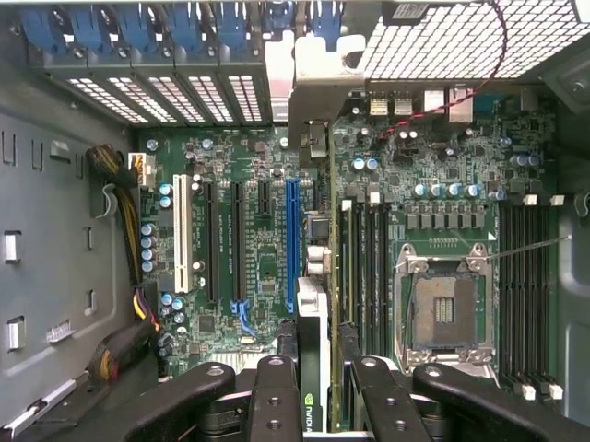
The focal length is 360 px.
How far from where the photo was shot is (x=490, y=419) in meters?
0.09

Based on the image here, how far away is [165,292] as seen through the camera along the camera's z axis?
27.4 cm

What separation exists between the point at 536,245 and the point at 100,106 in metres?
0.33

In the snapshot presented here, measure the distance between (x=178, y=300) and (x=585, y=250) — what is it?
0.986 feet

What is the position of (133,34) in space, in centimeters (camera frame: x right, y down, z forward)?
(-6.9, -8.2, 15.4)

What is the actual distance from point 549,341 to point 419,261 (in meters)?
0.12

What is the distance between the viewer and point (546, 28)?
0.17 m

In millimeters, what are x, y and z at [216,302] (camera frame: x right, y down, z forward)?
(-59, 58, 273)

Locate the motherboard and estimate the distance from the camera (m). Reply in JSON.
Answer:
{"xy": [250, 305], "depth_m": 0.276}

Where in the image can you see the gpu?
(312, 409)

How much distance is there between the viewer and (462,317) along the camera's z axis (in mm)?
277

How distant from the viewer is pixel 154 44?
0.527 feet

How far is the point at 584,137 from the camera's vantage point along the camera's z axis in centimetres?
25.4

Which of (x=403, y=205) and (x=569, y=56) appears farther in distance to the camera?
(x=403, y=205)

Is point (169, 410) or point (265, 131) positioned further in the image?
point (265, 131)

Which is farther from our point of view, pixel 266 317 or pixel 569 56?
pixel 266 317

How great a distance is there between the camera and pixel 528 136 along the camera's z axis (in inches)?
10.98

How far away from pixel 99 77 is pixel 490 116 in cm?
26.8

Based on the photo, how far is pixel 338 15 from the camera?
5.94 inches
